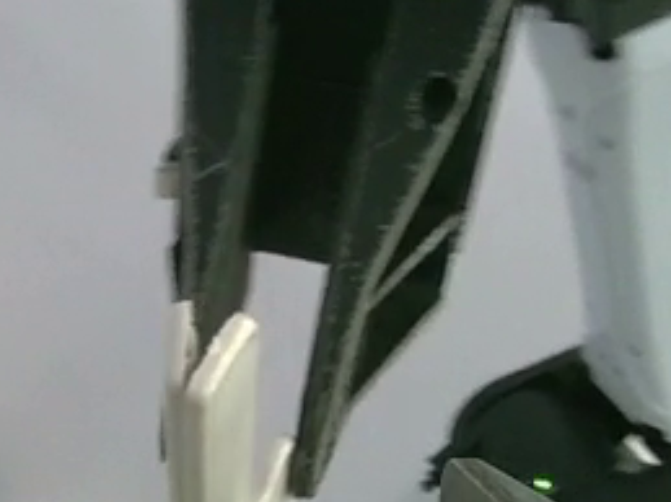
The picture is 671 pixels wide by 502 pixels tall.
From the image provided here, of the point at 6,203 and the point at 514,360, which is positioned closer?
the point at 6,203

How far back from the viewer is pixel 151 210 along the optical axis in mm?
690

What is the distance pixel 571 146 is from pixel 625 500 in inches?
5.70

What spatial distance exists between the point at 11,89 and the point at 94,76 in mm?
53

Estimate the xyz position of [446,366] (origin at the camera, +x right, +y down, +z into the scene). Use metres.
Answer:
(0.084, 0.091, 0.811)

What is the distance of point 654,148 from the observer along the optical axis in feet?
1.207

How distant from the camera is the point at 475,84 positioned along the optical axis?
222mm

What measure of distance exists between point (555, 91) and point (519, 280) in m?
0.429

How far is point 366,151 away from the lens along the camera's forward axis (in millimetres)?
208

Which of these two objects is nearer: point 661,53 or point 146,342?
point 661,53

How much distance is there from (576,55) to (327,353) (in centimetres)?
19.4

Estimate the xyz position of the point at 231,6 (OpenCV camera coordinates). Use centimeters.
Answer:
(-2.2, -5.0, 21.1)

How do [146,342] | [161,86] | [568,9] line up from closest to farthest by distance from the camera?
[568,9]
[161,86]
[146,342]

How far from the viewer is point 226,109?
212 mm

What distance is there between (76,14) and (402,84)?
1.521 ft

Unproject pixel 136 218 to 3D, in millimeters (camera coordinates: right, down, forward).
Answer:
(-137, -23, 689)

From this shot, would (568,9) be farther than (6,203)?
No

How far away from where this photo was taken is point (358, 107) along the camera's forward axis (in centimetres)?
23.6

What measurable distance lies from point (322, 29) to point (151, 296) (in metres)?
0.510

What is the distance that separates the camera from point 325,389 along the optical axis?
0.199 metres

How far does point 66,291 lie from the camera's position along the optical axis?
2.284 ft

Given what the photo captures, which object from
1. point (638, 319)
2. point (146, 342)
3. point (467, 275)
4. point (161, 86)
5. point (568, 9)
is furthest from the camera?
point (467, 275)

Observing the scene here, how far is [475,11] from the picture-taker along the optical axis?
8.10 inches
